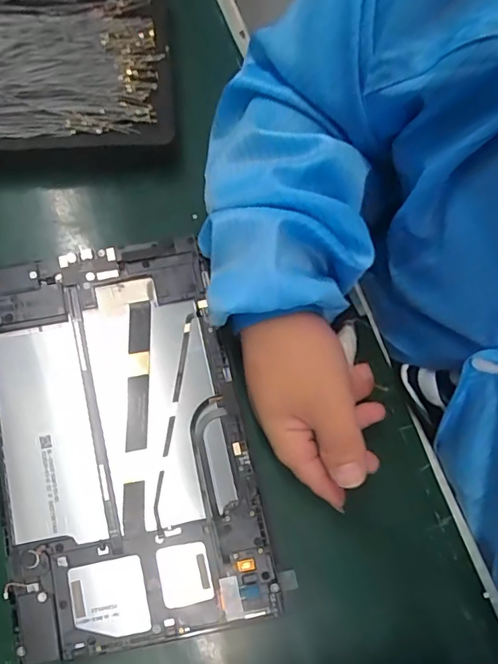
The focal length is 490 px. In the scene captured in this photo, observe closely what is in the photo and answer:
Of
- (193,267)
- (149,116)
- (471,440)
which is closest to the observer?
(471,440)

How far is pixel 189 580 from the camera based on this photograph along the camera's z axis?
260 millimetres

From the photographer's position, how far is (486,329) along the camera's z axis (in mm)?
255

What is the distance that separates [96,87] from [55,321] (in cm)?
18.4

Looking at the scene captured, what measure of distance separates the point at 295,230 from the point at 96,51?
239 mm

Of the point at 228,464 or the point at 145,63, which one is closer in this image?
the point at 228,464

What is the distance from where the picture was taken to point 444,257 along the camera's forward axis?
10.47 inches

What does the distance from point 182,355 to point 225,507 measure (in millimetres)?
98

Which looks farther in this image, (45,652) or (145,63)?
(145,63)

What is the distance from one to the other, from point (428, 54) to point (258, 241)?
0.100 meters

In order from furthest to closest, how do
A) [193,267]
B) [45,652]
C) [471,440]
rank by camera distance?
[193,267], [471,440], [45,652]

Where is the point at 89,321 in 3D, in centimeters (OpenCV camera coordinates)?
(-10.2, -0.5, 30.8)

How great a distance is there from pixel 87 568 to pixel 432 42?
295 mm

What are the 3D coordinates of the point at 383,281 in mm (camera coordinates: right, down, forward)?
(80, -27, 325)

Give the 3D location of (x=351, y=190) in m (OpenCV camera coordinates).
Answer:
(0.053, -0.073, 0.294)

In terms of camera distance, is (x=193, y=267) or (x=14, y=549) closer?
(x=14, y=549)

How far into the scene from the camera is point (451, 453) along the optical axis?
31.4cm

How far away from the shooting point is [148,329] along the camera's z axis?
31.3 cm

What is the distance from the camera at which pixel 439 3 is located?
22.5 centimetres

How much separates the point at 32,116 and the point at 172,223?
0.412 ft

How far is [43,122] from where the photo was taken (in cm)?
37.0

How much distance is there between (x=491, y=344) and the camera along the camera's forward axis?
0.254m

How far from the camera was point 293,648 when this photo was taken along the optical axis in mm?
296
